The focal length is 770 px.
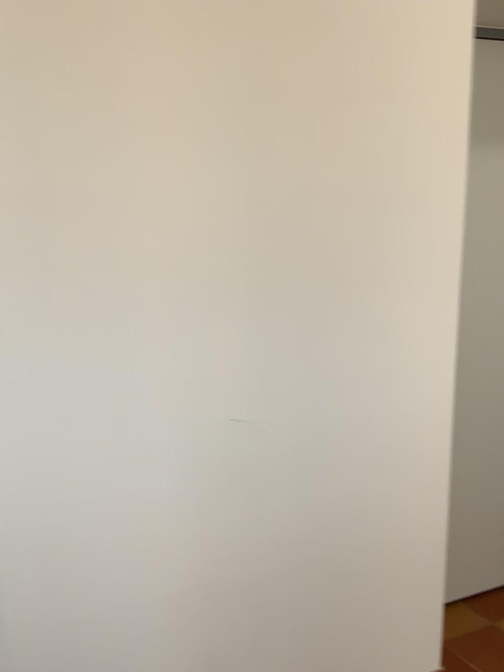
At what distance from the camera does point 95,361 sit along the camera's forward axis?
172cm

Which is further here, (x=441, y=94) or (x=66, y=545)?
(x=441, y=94)

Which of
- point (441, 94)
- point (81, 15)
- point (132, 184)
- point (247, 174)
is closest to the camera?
point (81, 15)

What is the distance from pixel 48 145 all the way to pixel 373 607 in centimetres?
159

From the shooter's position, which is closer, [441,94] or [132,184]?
[132,184]

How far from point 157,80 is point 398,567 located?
60.1 inches

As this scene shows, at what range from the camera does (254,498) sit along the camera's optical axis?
1.99 metres

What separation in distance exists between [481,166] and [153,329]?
155 centimetres

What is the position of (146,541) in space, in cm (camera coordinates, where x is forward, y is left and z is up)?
(186, 26, -51)

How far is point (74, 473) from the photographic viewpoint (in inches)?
68.3

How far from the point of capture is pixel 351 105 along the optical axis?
1934 millimetres

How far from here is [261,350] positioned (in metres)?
1.93

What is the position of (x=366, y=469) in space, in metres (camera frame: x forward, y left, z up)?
(2.16, -0.32, -0.38)

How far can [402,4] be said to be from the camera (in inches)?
77.1

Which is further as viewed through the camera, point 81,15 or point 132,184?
point 132,184

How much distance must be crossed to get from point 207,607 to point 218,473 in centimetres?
37

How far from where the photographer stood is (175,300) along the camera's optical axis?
1.79m

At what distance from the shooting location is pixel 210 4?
1.71 meters

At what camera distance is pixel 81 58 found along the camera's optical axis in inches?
62.7

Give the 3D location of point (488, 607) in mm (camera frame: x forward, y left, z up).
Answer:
(2975, -921, -1055)

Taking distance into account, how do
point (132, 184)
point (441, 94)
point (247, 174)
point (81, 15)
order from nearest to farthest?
point (81, 15), point (132, 184), point (247, 174), point (441, 94)

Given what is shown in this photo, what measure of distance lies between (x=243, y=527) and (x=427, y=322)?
772mm

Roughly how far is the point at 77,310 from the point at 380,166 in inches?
34.5
